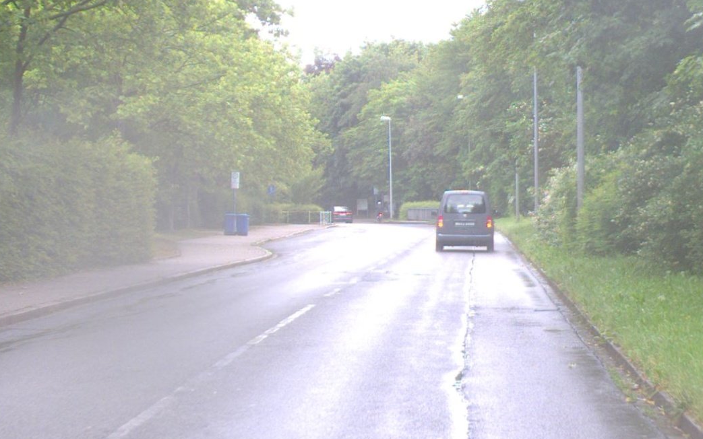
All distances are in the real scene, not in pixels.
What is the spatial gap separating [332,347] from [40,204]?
1798cm

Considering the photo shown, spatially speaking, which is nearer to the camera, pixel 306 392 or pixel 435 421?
pixel 435 421

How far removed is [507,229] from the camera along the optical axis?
6784 cm

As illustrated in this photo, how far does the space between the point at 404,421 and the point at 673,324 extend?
6183mm

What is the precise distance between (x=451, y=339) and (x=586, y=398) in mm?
6683

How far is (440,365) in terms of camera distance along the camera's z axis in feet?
67.3

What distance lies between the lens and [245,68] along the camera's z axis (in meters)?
66.2

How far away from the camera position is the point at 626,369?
19379 mm

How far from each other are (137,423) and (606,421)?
309 cm

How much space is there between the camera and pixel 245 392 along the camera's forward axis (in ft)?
56.8

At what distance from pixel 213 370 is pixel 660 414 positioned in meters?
4.91

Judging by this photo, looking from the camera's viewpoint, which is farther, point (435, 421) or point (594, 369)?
point (594, 369)

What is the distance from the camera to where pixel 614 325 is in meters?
25.2

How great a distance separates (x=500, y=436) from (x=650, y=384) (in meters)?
3.87

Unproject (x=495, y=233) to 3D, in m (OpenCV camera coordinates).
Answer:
(4.23, 0.41, 67.80)

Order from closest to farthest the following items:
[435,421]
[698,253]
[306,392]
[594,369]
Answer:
[435,421] < [306,392] < [594,369] < [698,253]

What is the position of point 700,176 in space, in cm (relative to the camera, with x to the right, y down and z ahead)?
(433, -52, 2856)

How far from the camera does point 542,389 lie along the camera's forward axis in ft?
58.5

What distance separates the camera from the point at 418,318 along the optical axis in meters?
27.5

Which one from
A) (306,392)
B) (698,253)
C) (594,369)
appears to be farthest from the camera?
(698,253)

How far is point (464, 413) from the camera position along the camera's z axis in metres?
15.8

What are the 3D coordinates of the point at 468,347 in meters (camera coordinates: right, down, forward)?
(1.14, 1.23, 22.39)
